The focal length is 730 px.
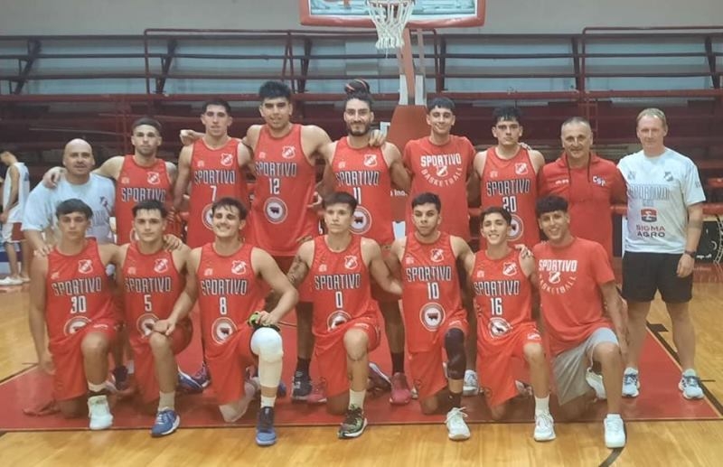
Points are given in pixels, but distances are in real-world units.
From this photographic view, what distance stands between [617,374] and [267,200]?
2.22 metres

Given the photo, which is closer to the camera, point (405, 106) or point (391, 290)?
point (391, 290)

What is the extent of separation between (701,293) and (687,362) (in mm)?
3555

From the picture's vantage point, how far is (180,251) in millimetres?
4133

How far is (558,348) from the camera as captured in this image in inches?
151

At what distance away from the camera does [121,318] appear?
4301 mm

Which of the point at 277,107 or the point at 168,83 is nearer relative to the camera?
the point at 277,107

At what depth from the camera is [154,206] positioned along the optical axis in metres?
3.97

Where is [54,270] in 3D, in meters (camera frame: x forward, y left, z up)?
(4.07, 1.72, -0.21)

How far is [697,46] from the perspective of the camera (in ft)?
37.4

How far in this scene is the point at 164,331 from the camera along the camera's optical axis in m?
3.87

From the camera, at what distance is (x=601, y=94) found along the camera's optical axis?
1034 cm

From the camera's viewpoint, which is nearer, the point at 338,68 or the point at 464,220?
the point at 464,220

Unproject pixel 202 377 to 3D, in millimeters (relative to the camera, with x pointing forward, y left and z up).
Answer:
(4613, 1008, -913)

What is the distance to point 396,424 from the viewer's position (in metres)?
3.83

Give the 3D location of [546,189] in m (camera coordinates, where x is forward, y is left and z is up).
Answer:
(4.24, -1.08, 0.26)

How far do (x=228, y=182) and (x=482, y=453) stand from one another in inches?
87.4

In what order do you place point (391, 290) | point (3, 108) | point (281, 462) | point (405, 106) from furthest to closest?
point (3, 108) → point (405, 106) → point (391, 290) → point (281, 462)

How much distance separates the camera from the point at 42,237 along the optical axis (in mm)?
4707

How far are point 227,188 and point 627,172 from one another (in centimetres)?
240

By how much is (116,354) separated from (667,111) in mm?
9464

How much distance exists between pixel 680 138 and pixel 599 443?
27.6 ft

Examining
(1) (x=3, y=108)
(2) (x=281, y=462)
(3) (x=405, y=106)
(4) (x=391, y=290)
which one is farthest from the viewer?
(1) (x=3, y=108)
